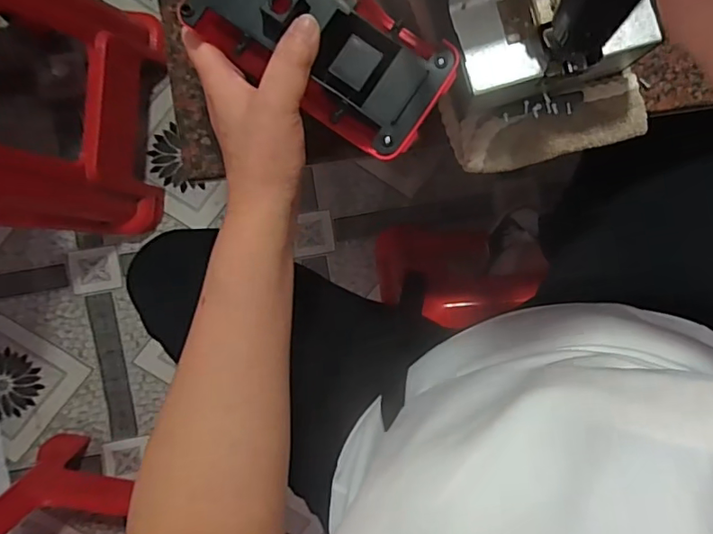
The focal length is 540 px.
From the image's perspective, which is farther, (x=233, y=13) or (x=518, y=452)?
(x=233, y=13)

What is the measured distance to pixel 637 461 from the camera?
183 mm

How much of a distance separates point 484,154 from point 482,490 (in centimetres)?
23.9

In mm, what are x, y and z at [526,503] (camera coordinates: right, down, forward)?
(61, 82, 190)

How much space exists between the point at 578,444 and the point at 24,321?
122.7cm

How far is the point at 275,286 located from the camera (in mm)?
334

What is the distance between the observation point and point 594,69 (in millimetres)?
364

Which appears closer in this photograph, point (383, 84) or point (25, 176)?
point (383, 84)

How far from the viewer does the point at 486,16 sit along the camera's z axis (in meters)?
0.299

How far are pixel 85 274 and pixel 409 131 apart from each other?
1.003 metres

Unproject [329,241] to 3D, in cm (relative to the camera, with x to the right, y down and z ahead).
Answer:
(-4.5, -5.5, 109.1)

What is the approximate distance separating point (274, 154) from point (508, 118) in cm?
17.2

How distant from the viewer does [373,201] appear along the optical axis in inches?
41.99

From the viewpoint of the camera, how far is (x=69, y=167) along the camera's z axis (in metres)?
0.862

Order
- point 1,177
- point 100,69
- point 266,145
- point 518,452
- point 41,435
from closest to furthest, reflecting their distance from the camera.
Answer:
point 518,452
point 266,145
point 1,177
point 100,69
point 41,435

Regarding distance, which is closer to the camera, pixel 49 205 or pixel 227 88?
pixel 227 88

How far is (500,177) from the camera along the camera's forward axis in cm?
99.2

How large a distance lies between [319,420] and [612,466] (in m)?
0.397

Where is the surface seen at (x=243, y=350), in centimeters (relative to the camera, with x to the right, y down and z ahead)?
(-6.0, 4.5, 32.4)

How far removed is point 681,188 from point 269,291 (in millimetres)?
339

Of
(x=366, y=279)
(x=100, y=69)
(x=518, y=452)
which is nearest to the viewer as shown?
(x=518, y=452)

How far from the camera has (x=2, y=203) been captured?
32.06 inches

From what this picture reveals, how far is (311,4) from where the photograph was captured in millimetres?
306
